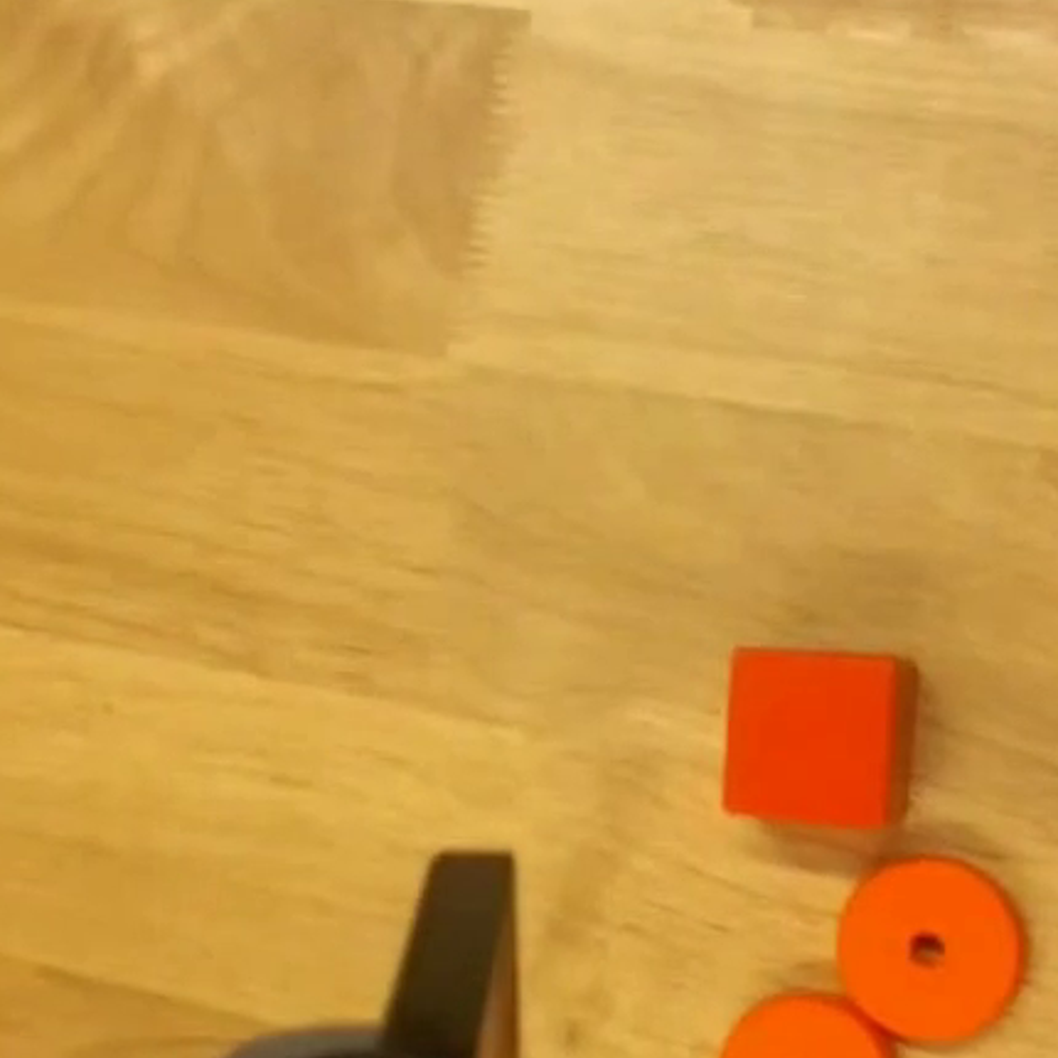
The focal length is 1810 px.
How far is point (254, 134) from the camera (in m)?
0.406
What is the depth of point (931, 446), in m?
0.365
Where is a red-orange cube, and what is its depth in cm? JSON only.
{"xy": [818, 704], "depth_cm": 34.3}
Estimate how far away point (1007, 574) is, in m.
0.362
